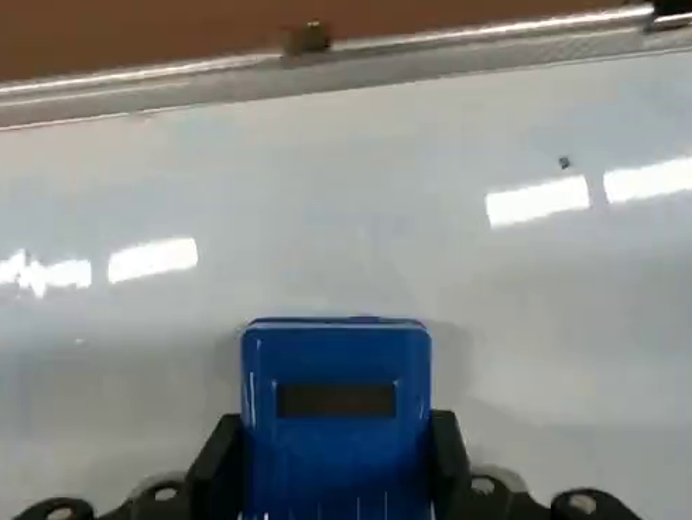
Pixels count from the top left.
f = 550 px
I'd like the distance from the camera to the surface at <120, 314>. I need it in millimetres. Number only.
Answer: 189
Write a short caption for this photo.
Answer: A gripper holds a blue object against a glossy white board.
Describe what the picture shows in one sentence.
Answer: A blue object with a dark rectangle on it sits between black gripper fingers in front of a shiny white board with a metal frame, with a brown area above.
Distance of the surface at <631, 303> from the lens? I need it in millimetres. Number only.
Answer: 171
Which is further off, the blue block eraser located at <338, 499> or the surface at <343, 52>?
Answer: surface at <343, 52>
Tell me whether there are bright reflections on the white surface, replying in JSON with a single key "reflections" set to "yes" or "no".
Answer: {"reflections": "yes"}
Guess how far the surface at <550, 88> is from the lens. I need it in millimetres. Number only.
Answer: 175
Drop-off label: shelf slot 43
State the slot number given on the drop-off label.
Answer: The drop-off label gives slot 43.
